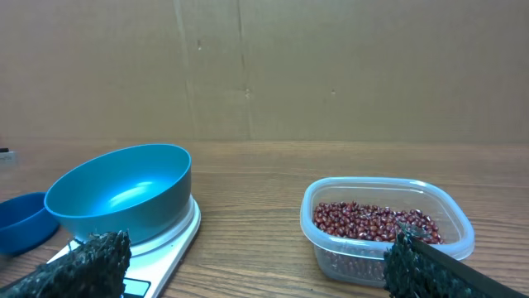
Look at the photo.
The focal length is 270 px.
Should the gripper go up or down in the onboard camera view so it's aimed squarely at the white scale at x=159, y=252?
down
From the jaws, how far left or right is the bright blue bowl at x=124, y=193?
left 20.5 cm
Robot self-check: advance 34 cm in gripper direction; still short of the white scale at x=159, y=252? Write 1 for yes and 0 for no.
0
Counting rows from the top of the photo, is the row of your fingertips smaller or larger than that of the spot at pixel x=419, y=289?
smaller
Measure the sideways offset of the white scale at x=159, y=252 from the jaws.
left 12.3 cm
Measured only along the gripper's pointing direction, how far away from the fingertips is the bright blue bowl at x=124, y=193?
25.7 cm
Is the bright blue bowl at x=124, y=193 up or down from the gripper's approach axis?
down
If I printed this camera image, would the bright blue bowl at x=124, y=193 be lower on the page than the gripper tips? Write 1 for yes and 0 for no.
0
